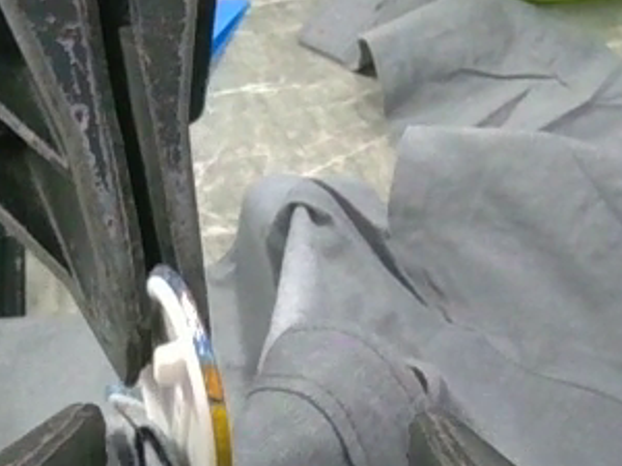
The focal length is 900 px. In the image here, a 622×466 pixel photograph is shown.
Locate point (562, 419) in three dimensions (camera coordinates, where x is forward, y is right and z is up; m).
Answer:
(0.385, 0.109, -0.081)

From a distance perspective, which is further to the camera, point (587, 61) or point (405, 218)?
point (587, 61)

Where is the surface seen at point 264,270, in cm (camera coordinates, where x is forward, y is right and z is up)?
(47.3, -2.5, -2.0)

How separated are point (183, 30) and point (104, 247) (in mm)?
40

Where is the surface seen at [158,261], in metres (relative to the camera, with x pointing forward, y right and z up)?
(0.152, -0.026, -0.005)

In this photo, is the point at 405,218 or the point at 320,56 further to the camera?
the point at 320,56

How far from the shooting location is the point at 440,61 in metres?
0.56

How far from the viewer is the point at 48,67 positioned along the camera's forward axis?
0.484ft

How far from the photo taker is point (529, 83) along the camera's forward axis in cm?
55.1

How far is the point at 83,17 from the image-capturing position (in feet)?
0.49

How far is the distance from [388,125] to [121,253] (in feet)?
1.41

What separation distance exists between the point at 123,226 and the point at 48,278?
42.9 centimetres

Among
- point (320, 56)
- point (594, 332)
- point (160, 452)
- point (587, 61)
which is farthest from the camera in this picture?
point (320, 56)

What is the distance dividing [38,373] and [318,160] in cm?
20.9

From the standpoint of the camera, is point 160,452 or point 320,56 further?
point 320,56

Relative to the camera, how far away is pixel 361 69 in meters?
0.61

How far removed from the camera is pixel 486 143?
44.7 cm

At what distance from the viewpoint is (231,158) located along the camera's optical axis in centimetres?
58.5

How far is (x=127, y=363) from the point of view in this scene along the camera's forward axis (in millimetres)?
149

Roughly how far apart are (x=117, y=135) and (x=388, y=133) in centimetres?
42.1

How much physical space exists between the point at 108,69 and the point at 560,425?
291 millimetres

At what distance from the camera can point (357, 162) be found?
0.55 m

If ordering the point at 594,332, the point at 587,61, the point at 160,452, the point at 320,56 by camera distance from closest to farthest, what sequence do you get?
the point at 160,452 → the point at 594,332 → the point at 587,61 → the point at 320,56
